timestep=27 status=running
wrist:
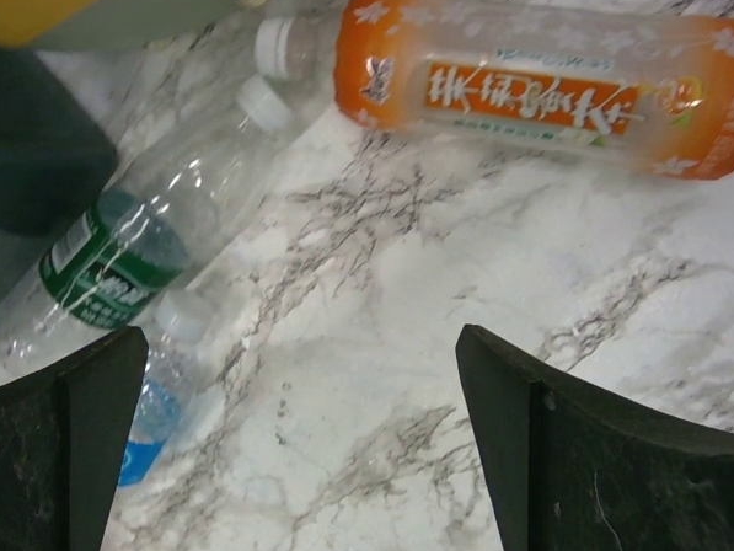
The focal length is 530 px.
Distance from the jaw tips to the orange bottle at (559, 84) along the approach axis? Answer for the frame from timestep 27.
11.1 cm
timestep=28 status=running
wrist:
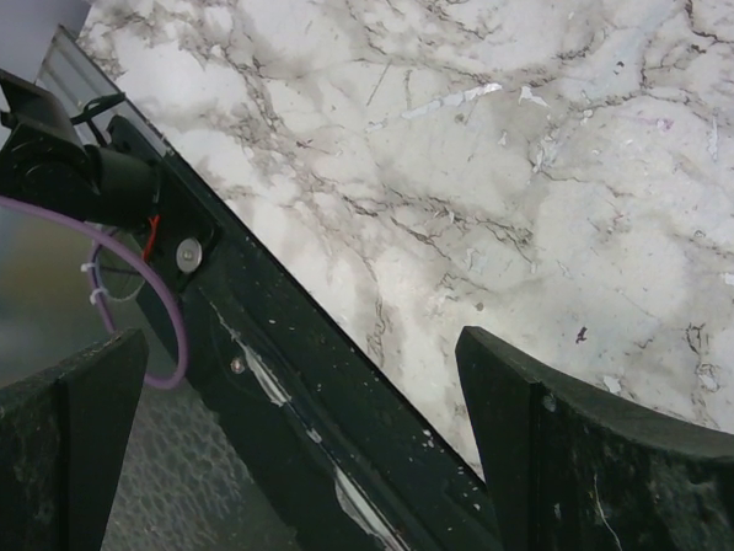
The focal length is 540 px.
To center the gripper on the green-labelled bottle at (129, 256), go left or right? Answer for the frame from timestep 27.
left
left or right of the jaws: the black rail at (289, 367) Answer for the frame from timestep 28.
left
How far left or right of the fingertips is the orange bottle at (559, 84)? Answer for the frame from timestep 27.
right by 10.3 cm
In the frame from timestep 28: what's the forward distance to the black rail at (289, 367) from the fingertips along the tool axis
10.4 cm
